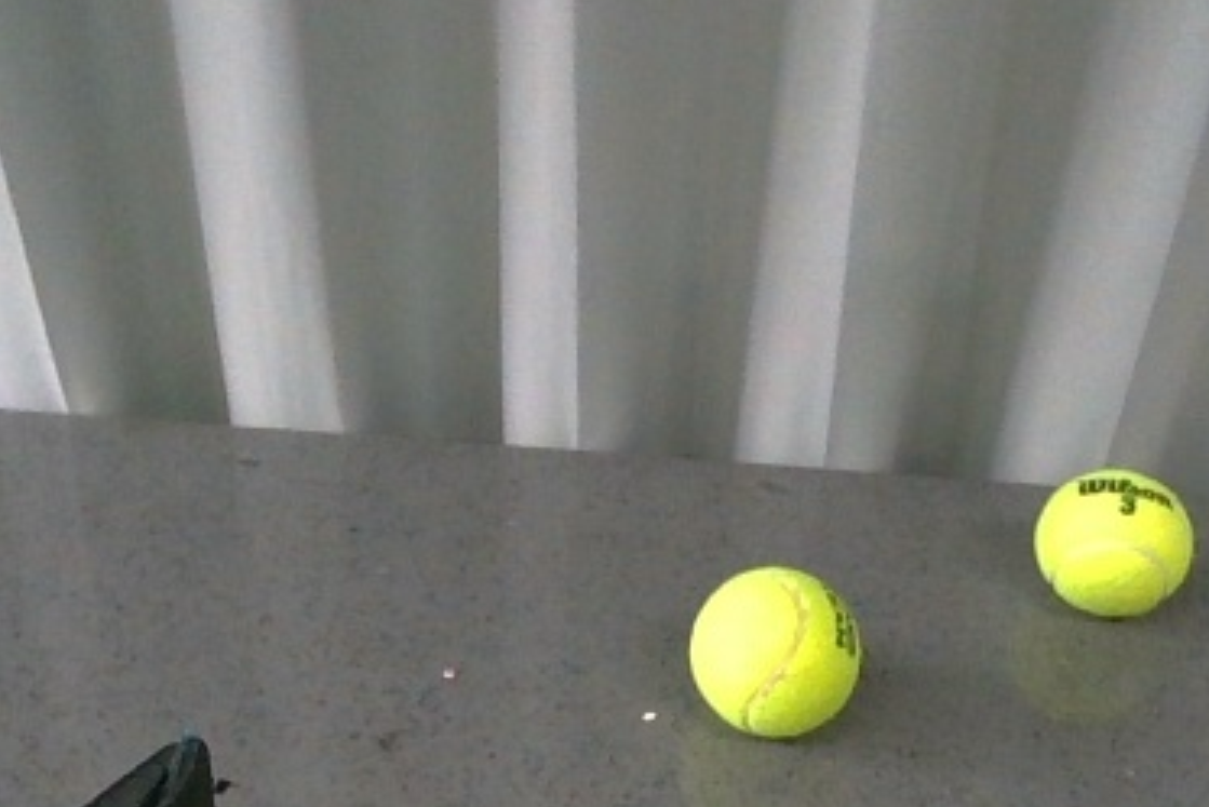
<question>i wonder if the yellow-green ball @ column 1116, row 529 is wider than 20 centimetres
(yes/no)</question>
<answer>no</answer>
